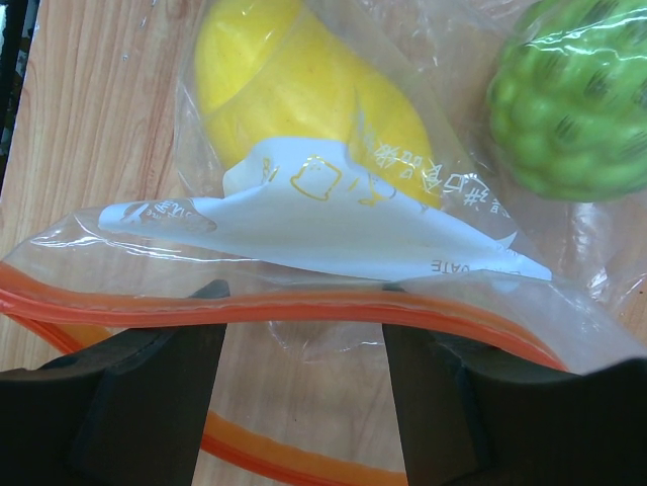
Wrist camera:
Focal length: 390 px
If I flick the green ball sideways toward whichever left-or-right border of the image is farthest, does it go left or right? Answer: left
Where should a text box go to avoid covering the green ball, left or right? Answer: left
